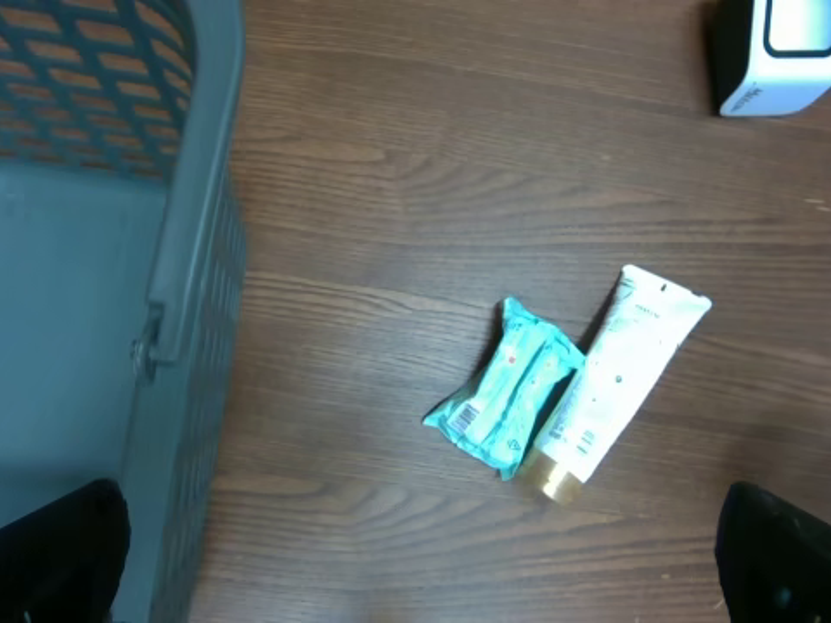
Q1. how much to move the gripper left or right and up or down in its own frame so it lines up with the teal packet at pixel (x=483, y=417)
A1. Move the gripper 5.4 cm to the right and 19.6 cm down.

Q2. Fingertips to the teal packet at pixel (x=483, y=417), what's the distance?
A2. Roughly 35.5 cm.

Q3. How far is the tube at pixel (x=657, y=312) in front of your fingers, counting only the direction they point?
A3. Roughly 34.4 cm ahead of the tips.

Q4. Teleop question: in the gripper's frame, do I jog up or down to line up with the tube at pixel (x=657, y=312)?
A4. In gripper coordinates, pointing straight at the tube at pixel (x=657, y=312) requires the gripper to move down.

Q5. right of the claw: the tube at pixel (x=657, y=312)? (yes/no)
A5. Yes.

